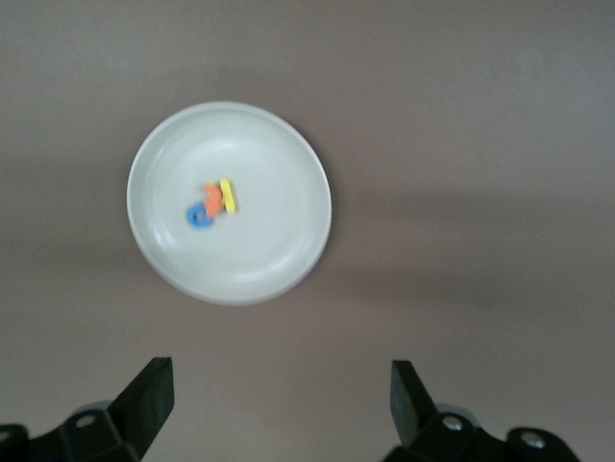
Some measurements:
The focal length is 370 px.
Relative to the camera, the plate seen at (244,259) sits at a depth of 39.7 centimetres.
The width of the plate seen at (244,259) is 19.8 centimetres.
